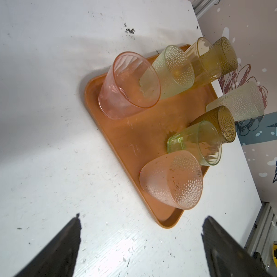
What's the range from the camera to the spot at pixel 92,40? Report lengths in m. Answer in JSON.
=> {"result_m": 0.267}
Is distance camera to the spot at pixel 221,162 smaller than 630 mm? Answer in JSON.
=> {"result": true}
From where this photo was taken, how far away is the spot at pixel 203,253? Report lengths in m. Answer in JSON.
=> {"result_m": 0.323}
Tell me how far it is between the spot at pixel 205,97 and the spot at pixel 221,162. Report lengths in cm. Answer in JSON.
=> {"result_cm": 17.9}
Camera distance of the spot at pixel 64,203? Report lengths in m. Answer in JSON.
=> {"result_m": 0.198}
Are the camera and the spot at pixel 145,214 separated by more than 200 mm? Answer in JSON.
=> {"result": true}
